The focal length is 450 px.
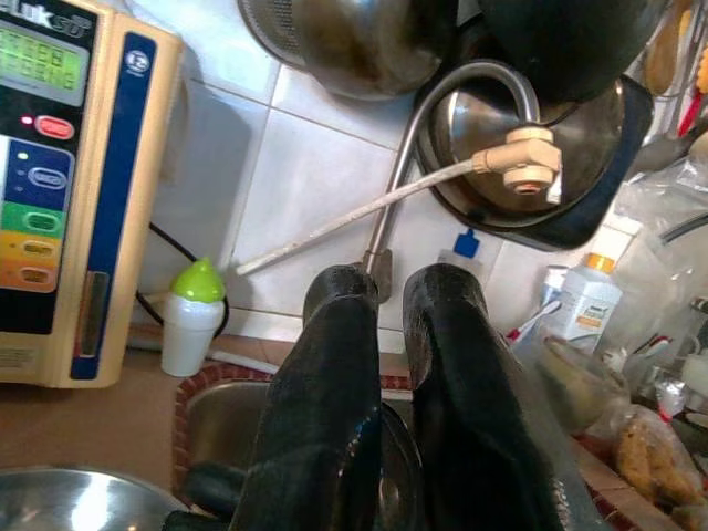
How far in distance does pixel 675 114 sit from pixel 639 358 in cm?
40.3

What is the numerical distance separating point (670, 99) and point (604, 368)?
43.3cm

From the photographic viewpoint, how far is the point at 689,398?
726 millimetres

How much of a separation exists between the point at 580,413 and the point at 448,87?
0.449 m

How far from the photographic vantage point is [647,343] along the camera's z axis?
0.769 m

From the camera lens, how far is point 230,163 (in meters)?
0.486

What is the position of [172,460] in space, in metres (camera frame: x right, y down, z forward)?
(-0.139, 0.147, 0.329)

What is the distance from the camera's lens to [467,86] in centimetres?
49.9

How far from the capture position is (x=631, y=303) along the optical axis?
0.747 metres

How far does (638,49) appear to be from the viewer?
440 millimetres

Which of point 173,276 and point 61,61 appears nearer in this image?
point 61,61

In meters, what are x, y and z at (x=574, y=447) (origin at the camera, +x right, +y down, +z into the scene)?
(0.277, 0.232, 0.557)

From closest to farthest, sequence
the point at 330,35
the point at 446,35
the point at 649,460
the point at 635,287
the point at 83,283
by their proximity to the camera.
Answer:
1. the point at 83,283
2. the point at 330,35
3. the point at 446,35
4. the point at 649,460
5. the point at 635,287

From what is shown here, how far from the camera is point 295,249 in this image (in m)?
0.540

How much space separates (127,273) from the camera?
0.325 meters

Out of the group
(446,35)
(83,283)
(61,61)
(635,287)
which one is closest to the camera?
(61,61)

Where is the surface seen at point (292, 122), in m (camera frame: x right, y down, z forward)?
(-0.073, -0.161, 0.498)

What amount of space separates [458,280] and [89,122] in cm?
28.9

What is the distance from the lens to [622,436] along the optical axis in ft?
1.718

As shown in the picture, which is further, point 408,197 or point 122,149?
point 408,197

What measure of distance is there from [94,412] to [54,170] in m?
0.188

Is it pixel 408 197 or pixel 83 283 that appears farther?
pixel 408 197

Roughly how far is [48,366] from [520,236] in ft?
1.960
